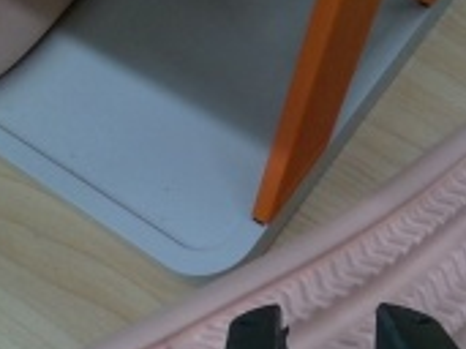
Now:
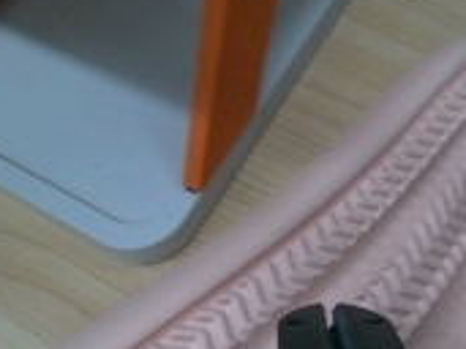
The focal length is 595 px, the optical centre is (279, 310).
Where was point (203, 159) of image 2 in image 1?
[275, 195]
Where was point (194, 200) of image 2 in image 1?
[261, 232]
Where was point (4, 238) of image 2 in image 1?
[64, 251]
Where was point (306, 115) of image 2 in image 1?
[371, 154]
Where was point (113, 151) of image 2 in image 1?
[179, 174]
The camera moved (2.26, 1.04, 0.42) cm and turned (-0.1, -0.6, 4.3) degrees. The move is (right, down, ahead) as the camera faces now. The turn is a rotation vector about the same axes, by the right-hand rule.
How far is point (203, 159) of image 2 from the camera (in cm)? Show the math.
In image 1: (275, 195)
Lens distortion: small
With the camera's turn undone = (275, 195) rotated by (0.1, 0.6, -4.3) degrees = (273, 194)
Disparity in x = 273 - 203 = 70 px
Pixels from centre = 273 - 279 = -6 px
Depth = (focal length × move right - pixels from centre × move ahead) / disparity = (595 × 2.26 - (-6) × 0.42) / 70 = (1344.7 - (-2.52)) / 70 = 1347.22 / 70 = 19.2 cm
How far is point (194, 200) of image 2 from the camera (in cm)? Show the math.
In image 1: (261, 232)
Lens distortion: small
With the camera's turn undone = (261, 232) rotated by (0.1, 0.6, -4.3) degrees = (261, 232)
Disparity in x = 261 - 194 = 67 px
Pixels from centre = 261 - 279 = -18 px
Depth = (focal length × move right - pixels from centre × move ahead) / disparity = (595 × 2.26 - (-18) × 0.42) / 67 = (1344.7 - (-7.56)) / 67 = 1352.26 / 67 = 20.2 cm
